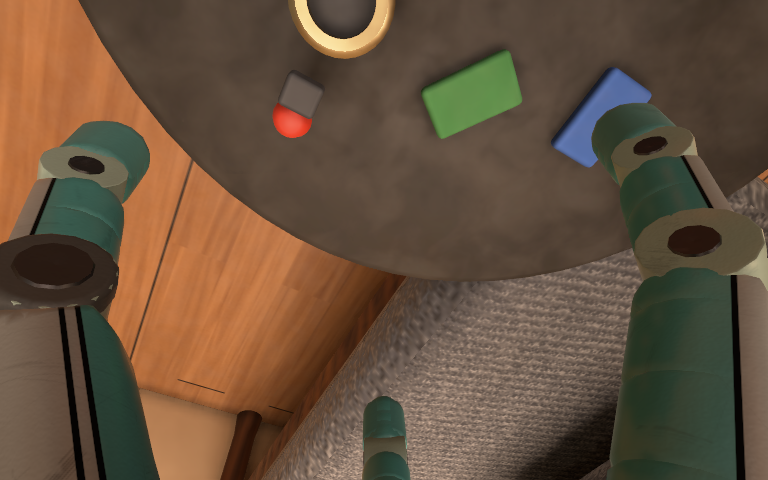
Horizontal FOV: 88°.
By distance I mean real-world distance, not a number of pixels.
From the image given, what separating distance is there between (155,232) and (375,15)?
0.808 m

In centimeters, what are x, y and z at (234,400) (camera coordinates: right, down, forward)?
(-43.3, 46.5, 115.3)

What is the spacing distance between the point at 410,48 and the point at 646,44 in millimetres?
156

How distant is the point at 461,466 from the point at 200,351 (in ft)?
2.532

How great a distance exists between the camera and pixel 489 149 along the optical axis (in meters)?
0.298

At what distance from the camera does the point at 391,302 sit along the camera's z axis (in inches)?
19.37

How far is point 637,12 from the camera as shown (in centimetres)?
25.3

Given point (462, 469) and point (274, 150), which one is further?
point (462, 469)

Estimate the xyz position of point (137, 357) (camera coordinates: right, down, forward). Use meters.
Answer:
(-0.649, 0.309, 1.048)

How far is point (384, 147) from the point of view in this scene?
0.295 m

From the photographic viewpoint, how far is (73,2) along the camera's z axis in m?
0.625

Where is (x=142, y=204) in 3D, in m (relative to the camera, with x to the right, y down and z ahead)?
(-0.493, -0.073, 0.813)

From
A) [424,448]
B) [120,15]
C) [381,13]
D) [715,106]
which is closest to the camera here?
[381,13]

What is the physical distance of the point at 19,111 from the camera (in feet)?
2.327

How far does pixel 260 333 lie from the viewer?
1.014 meters

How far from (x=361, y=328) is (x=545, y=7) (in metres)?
0.467

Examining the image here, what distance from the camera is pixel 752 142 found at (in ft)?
0.988

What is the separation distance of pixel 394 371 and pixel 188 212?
598 millimetres

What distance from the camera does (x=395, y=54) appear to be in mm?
262

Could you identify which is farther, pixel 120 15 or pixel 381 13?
pixel 120 15

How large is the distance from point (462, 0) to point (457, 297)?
25.4cm

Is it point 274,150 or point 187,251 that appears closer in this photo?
point 274,150

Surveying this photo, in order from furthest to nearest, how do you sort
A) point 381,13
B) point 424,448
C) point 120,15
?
1. point 424,448
2. point 120,15
3. point 381,13
